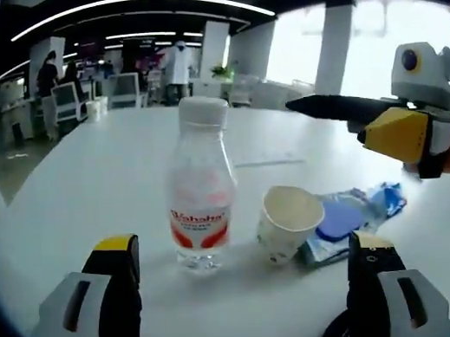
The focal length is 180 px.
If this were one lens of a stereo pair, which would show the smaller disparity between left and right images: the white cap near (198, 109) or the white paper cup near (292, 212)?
the white paper cup
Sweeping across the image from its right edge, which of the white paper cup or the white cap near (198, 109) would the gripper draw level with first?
the white paper cup
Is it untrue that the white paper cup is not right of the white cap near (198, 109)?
yes
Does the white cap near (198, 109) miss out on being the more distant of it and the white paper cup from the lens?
yes
